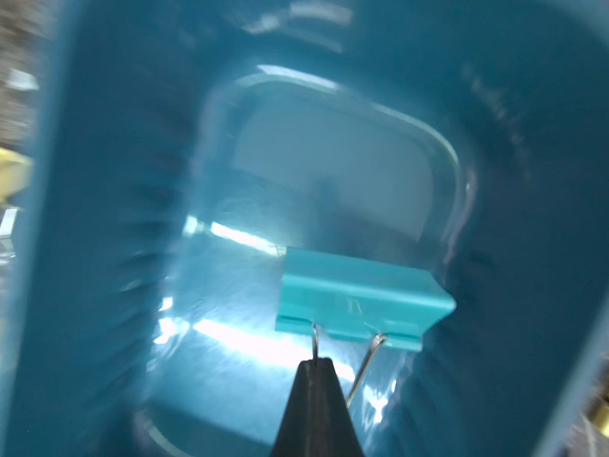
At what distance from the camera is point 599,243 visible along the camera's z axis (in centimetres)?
7.1

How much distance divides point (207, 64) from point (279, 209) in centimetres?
6.7

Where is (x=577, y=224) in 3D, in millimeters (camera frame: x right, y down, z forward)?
(86, -1, 78)

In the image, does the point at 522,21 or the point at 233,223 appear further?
the point at 233,223

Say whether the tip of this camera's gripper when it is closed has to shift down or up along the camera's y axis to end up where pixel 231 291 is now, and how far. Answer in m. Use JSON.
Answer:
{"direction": "up", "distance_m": 0.019}

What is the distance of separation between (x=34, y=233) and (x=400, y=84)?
143mm

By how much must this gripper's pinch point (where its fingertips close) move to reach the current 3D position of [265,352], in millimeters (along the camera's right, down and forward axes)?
(-24, 13, 48)

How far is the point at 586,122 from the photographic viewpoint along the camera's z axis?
0.242 ft

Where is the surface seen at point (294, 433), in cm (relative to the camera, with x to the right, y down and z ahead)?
(-0.2, 4.6, 6.2)

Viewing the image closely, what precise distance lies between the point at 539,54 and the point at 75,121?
0.138 m

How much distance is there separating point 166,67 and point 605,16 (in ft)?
0.423

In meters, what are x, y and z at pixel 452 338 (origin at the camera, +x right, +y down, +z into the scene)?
(0.068, 0.047, 0.115)

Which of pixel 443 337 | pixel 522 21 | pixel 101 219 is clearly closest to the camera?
pixel 522 21

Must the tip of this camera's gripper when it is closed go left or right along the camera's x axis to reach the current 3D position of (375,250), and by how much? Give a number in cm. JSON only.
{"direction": "right", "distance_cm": 3.4}

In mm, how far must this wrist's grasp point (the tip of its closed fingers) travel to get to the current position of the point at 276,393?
65

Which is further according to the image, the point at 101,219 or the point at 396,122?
the point at 396,122

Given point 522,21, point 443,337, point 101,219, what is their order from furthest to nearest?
point 443,337 → point 101,219 → point 522,21

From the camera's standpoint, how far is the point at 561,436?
7.0 cm

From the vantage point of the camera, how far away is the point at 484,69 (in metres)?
0.089

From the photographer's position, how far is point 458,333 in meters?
0.113

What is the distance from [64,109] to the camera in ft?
0.241

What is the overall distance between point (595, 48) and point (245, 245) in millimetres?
138

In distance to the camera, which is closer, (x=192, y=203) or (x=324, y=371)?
(x=324, y=371)

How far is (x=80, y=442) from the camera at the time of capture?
12.3 cm

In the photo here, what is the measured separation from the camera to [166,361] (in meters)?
0.147

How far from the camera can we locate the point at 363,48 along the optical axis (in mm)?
104

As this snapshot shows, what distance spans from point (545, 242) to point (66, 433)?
0.208m
